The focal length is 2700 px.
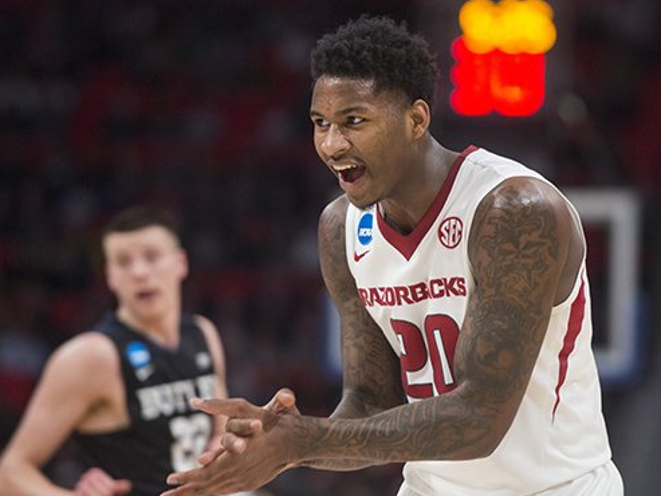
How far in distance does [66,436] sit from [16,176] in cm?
1526

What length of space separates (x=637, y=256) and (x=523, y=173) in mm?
15855

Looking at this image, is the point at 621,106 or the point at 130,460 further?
the point at 621,106

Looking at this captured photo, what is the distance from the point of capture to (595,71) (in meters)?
28.1

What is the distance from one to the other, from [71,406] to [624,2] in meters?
20.1

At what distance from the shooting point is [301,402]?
22685 millimetres

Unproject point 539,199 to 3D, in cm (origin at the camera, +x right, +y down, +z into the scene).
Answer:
(48, -11, 614)

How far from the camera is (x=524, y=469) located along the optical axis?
21.3 feet

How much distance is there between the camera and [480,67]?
1961cm

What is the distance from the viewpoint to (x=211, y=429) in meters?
9.99

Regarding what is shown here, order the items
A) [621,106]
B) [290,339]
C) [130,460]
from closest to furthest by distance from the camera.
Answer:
[130,460]
[290,339]
[621,106]

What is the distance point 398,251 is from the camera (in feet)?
22.0

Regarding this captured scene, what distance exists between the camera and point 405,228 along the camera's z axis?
6.77m

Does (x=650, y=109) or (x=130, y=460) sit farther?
(x=650, y=109)

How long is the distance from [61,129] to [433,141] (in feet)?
64.9

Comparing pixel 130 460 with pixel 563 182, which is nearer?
pixel 130 460

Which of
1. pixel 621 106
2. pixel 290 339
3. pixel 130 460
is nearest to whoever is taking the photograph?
pixel 130 460

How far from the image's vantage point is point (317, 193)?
2564 cm

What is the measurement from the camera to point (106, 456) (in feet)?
31.9

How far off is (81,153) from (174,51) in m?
2.89

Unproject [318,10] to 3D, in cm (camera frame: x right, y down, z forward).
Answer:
(-13, -260, 2944)

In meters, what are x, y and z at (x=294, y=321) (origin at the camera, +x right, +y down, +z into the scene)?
(-0.32, 0.64, 23.72)

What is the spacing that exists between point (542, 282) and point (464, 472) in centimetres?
74
